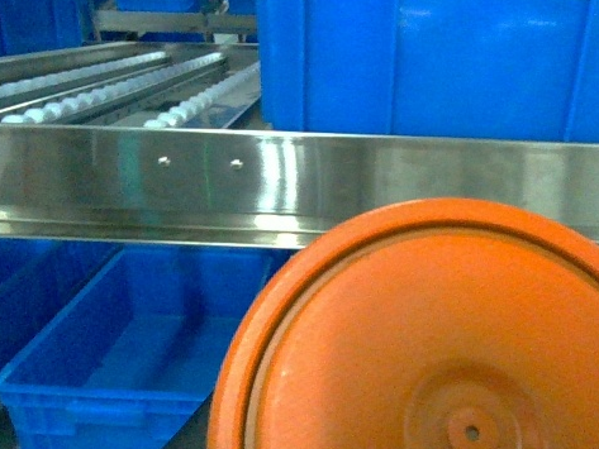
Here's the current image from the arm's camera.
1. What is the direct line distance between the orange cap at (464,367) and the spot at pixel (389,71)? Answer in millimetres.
Around 310 mm
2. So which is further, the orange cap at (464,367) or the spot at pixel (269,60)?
The spot at pixel (269,60)
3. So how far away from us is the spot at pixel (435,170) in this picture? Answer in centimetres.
Around 37.5 cm
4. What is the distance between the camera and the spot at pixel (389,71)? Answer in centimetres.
Around 36.6 cm
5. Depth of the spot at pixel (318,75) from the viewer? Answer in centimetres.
Around 37.4 cm
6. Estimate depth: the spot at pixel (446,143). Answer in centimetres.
Around 36.4 cm
